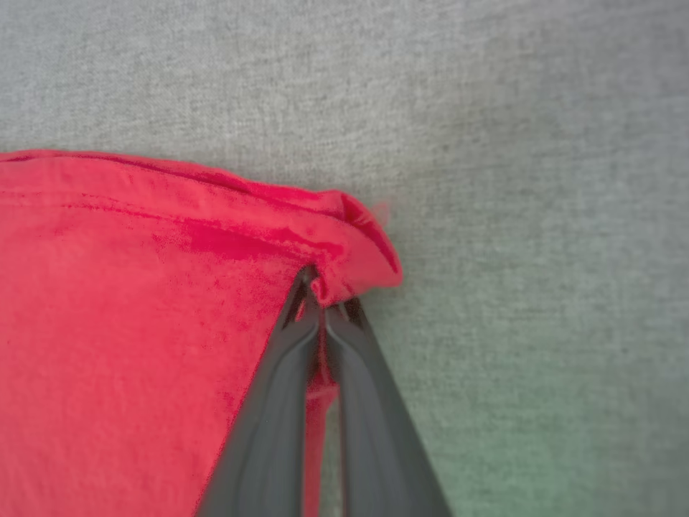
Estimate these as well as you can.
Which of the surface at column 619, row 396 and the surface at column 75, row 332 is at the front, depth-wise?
The surface at column 619, row 396
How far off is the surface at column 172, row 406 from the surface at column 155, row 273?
4.2 cm
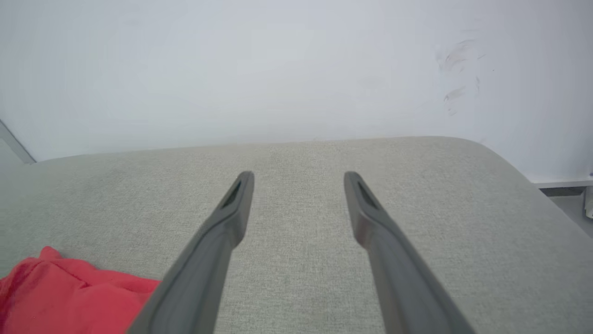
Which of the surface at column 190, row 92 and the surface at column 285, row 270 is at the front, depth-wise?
The surface at column 285, row 270
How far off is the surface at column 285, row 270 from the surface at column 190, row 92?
55.8 cm
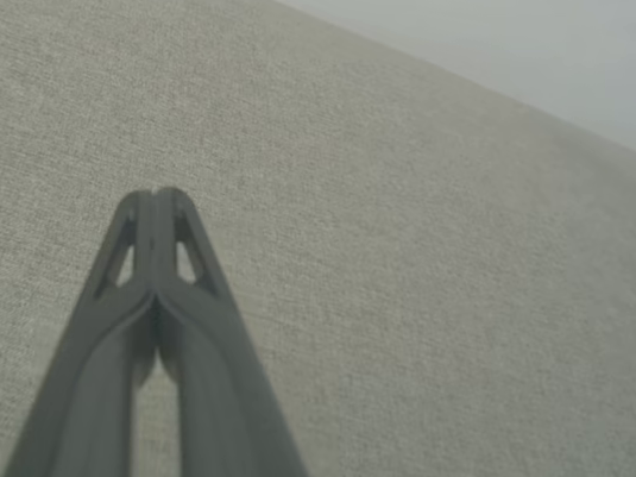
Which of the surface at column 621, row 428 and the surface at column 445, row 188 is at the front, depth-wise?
The surface at column 621, row 428
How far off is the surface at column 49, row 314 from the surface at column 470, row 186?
26.1 cm
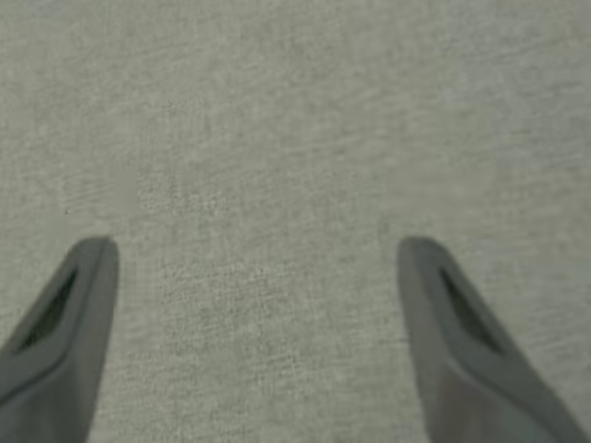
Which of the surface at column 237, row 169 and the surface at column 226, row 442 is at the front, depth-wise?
The surface at column 226, row 442
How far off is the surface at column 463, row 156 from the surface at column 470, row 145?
0.4 cm
